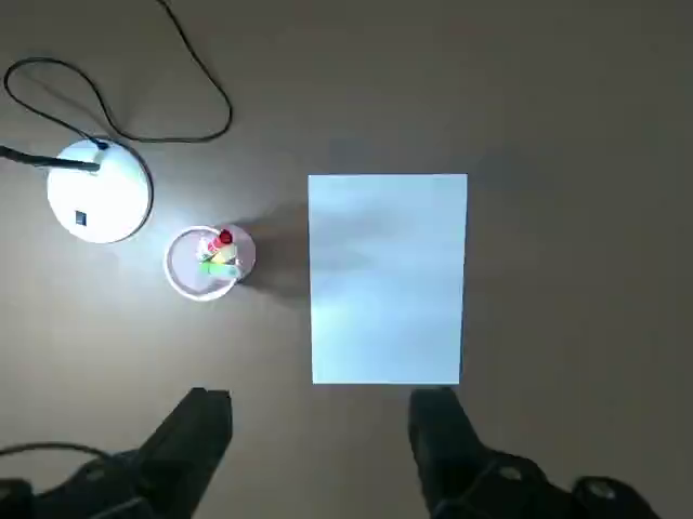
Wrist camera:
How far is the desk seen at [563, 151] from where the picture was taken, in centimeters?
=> 55 centimeters or so.
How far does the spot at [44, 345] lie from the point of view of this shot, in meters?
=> About 0.61 meters.
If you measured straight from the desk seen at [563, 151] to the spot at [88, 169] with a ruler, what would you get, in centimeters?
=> My estimate is 61 centimeters.
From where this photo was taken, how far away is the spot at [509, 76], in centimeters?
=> 54 centimeters or so.
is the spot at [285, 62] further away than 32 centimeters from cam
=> Yes
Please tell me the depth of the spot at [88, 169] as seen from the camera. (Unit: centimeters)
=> Depth: 52 centimeters.
